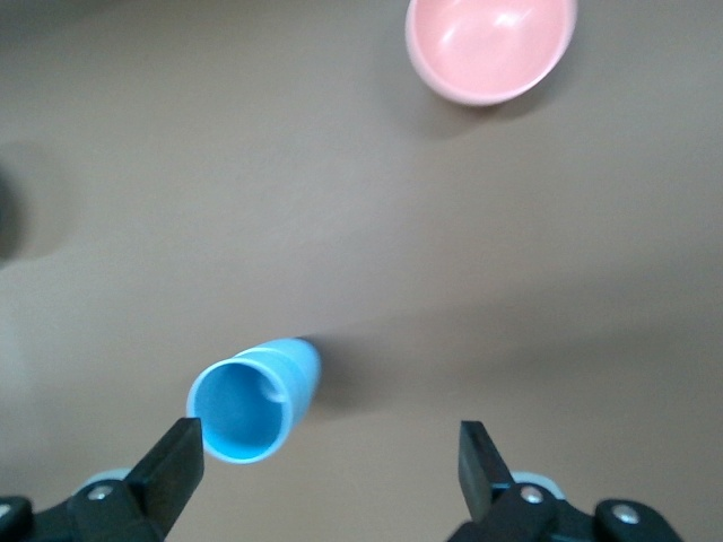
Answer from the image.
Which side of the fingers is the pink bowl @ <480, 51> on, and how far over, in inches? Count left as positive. -4.9
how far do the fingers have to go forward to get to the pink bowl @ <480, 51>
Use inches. 10.8
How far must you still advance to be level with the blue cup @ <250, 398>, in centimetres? 23.7
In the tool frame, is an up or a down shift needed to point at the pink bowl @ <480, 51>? up
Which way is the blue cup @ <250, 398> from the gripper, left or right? left
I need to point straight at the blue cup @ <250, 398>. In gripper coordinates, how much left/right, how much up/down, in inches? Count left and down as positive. [3.7, 3.4]
